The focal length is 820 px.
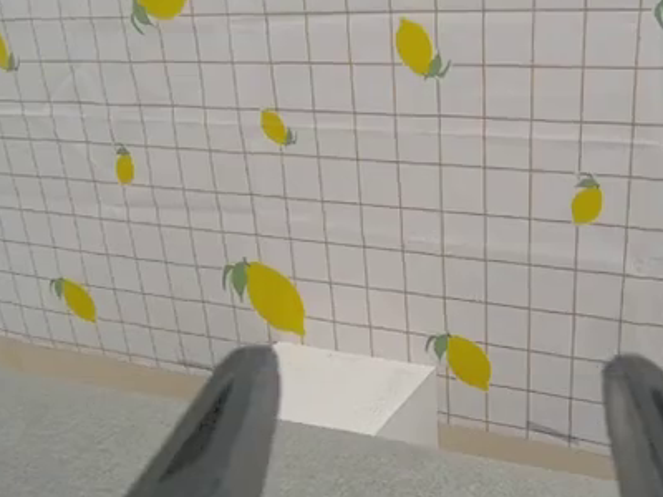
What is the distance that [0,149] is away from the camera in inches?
45.85

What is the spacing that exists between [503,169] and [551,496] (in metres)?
0.515

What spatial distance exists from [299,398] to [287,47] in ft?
1.256

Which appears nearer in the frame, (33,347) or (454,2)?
(454,2)

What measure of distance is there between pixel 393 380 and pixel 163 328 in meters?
0.374

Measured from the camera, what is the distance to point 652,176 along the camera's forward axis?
746 mm

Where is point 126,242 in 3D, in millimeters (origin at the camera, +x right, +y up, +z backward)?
(-269, 5, -1112)

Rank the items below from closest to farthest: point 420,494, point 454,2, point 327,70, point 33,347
1. point 420,494
2. point 454,2
3. point 327,70
4. point 33,347

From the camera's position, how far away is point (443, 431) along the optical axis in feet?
3.120

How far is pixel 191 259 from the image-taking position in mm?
1067

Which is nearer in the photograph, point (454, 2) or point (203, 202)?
point (454, 2)

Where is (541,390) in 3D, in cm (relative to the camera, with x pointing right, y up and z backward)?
(23.3, -15.8, -87.5)

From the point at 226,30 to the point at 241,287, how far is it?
311 millimetres

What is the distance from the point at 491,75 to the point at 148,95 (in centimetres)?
43.2

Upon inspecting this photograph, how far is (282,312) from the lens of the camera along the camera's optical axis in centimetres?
102.0

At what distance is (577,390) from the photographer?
0.853 meters

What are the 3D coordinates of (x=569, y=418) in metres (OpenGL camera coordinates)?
(0.263, -0.189, -0.868)

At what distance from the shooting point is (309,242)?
96.7 centimetres

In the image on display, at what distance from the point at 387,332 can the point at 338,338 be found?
6.9 cm

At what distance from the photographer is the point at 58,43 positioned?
105.2cm

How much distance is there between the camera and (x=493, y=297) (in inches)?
34.21

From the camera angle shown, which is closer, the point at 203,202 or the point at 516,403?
the point at 516,403

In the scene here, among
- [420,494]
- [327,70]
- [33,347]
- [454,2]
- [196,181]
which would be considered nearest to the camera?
[420,494]
